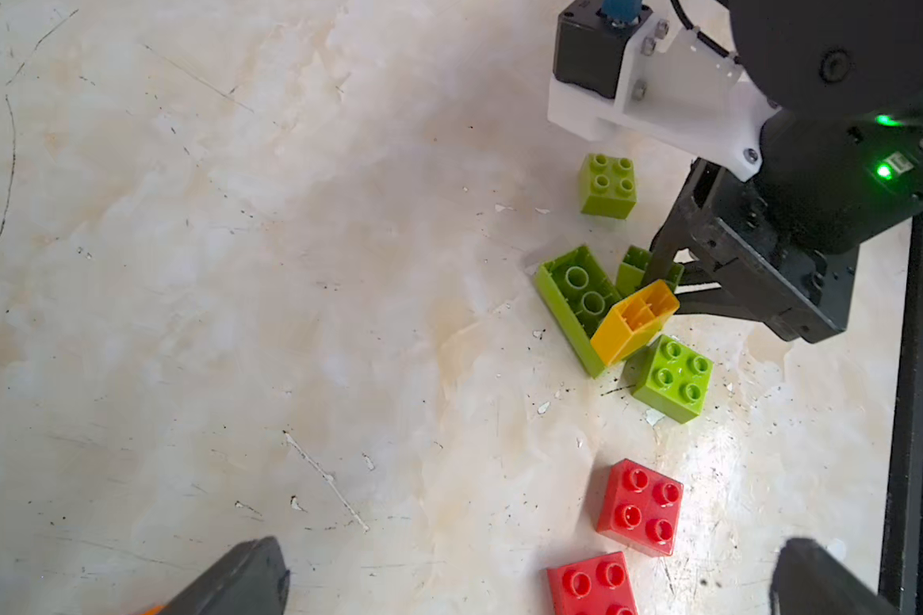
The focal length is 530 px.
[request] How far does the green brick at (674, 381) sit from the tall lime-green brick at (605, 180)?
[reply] 12.3 centimetres
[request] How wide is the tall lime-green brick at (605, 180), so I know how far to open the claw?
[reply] 3.7 centimetres
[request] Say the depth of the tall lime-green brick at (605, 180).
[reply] 33.1 centimetres
